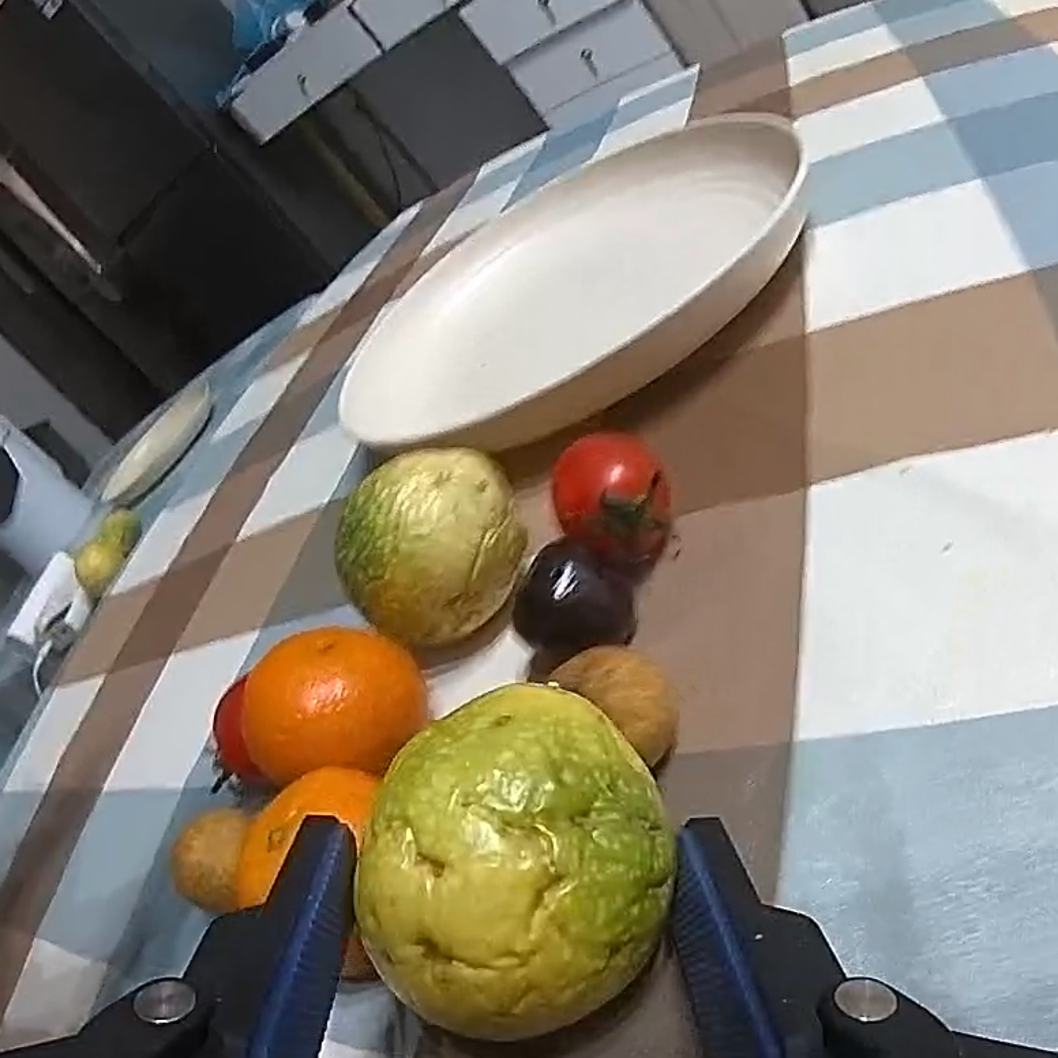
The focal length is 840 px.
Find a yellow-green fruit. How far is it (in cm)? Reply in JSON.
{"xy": [521, 848], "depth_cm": 10.5}
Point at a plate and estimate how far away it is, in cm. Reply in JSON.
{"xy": [619, 270], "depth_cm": 29.7}
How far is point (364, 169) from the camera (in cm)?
209.4
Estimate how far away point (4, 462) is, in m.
0.14
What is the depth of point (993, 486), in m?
0.14
